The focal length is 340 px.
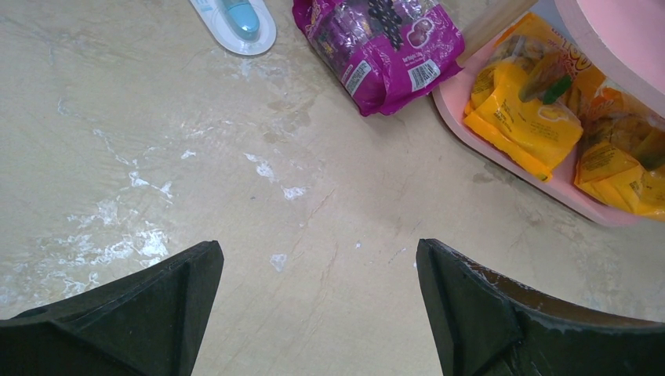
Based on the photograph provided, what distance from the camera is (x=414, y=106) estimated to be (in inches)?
16.64

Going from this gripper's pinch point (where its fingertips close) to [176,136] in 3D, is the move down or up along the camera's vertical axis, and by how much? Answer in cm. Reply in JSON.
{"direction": "up", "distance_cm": 7.7}

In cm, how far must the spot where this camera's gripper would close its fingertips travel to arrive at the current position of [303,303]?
19.7

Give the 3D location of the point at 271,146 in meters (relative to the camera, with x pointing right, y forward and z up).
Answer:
(-0.068, 0.348, 0.046)

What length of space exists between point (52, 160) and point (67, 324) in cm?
29.2

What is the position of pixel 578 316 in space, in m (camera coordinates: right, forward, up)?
(0.047, 0.065, -0.025)

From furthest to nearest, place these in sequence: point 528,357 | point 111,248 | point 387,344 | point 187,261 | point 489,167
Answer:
point 489,167
point 387,344
point 111,248
point 187,261
point 528,357

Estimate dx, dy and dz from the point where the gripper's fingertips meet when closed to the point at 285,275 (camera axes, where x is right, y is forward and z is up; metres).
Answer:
(-0.042, 0.176, -0.056)

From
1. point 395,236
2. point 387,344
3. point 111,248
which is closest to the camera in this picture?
point 111,248

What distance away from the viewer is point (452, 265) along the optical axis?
0.364 feet

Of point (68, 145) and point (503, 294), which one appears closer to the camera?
point (503, 294)

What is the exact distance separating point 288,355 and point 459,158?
0.302 metres

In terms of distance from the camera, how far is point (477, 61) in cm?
43.3

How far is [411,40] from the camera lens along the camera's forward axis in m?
0.369

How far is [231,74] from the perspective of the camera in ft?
1.152

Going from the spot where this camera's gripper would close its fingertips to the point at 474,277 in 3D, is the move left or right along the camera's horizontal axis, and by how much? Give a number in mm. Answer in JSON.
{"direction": "right", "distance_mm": 47}

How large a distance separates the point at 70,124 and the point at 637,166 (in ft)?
1.918

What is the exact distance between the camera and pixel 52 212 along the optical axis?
0.273m

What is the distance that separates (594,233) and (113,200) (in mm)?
602

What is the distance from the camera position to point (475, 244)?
0.408 metres

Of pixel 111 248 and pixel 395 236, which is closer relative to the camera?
pixel 111 248

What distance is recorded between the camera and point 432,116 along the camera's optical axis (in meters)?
0.429

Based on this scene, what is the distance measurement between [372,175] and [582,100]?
285 millimetres

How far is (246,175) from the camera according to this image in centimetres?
33.3

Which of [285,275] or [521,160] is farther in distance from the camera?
[521,160]

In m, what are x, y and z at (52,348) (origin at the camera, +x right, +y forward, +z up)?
(-0.053, 0.062, -0.029)

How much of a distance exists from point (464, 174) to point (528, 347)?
15.11 inches
